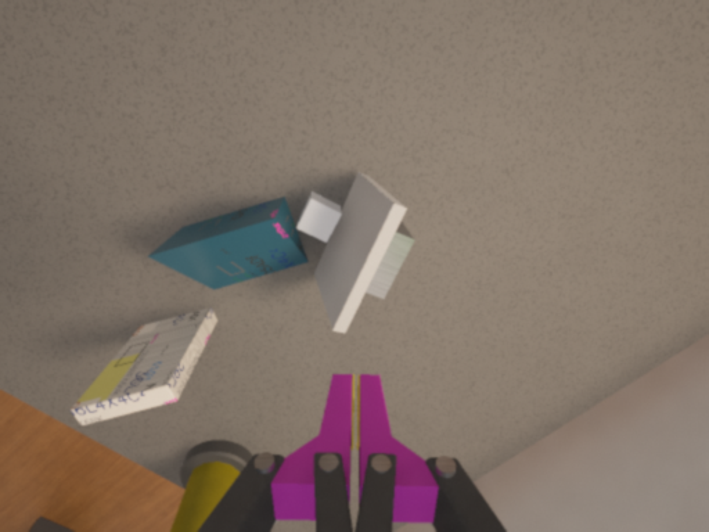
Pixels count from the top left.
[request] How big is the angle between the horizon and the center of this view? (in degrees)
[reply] 66°
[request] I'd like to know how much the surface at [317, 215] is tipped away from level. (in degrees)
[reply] 0°
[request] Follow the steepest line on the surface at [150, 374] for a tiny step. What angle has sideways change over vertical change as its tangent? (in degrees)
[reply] 0°
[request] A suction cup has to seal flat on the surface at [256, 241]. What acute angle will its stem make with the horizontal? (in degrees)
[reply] 43°
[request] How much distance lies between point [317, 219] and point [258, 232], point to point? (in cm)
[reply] 6 cm
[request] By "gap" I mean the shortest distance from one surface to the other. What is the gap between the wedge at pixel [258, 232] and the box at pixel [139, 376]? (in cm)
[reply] 2 cm
